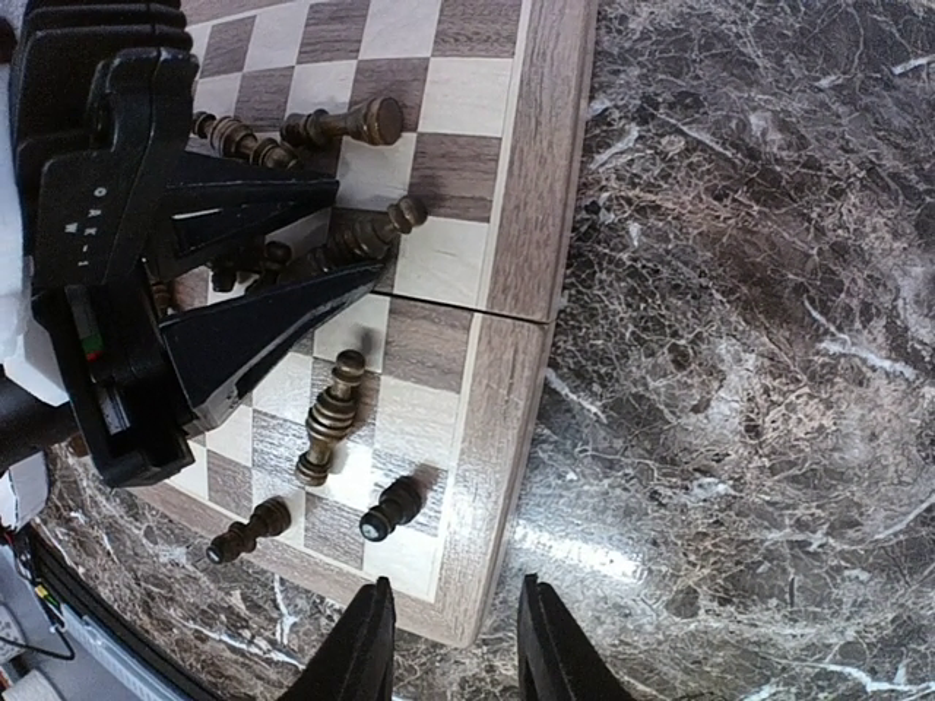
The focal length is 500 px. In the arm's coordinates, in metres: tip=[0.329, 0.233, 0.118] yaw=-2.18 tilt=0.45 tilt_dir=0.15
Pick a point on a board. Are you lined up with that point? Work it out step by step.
Board: at (485, 73)
Spot straight below the gripper: (540, 451)
Gap right in the image: about -0.013 m
Gap up in the image: about 0.138 m
Image right, in the arm's axes = (cos(yaw), sin(yaw)) = (cos(-2.18), sin(-2.18)) = (-0.572, -0.820)
Image up, in the arm's axes = (-sin(yaw), cos(yaw)) = (0.820, -0.572)
Move = gap right * image right + gap up * image up = -0.013 * (-0.572, -0.820) + 0.138 * (0.820, -0.572) = (0.121, -0.068) m
New position = tip + move = (0.329, 0.233) + (0.121, -0.068) = (0.450, 0.165) m
Distance to move = sqrt(0.121^2 + (-0.068)^2) = 0.139 m
Lined up (within 0.02 m)? 0.139 >= 0.02, so no
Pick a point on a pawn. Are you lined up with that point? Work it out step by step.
Pawn: at (401, 504)
Spot straight below the gripper: (540, 451)
Gap right in the image: about -0.044 m
Gap up in the image: about -0.014 m
Image right, in the arm's axes = (cos(yaw), sin(yaw)) = (cos(-2.18), sin(-2.18)) = (-0.572, -0.820)
Image up, in the arm's axes = (-sin(yaw), cos(yaw)) = (0.820, -0.572)
Move = gap right * image right + gap up * image up = -0.044 * (-0.572, -0.820) + (-0.014) * (0.820, -0.572) = (0.014, 0.044) m
New position = tip + move = (0.329, 0.233) + (0.014, 0.044) = (0.343, 0.277) m
Distance to move = sqrt(0.014^2 + 0.044^2) = 0.046 m
Lined up (within 0.02 m)? 0.046 >= 0.02, so no
